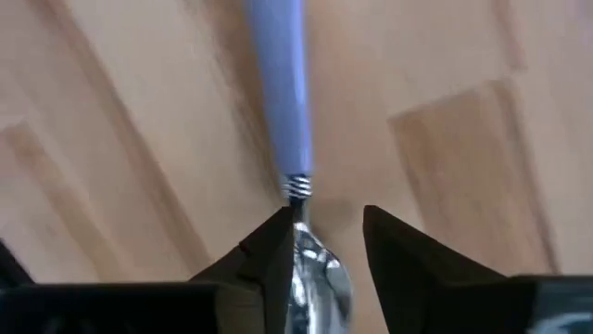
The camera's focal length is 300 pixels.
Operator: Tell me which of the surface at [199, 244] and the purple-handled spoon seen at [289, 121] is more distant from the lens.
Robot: The surface at [199, 244].
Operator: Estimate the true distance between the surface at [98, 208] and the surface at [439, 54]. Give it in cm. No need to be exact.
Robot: Approximately 14 centimetres.
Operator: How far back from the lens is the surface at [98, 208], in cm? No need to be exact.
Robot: Approximately 13 centimetres.
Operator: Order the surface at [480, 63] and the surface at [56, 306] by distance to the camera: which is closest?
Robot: The surface at [56, 306].
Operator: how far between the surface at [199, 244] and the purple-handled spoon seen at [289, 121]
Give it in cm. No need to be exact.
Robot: Approximately 7 centimetres.
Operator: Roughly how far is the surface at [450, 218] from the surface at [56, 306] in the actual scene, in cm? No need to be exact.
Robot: Approximately 11 centimetres.
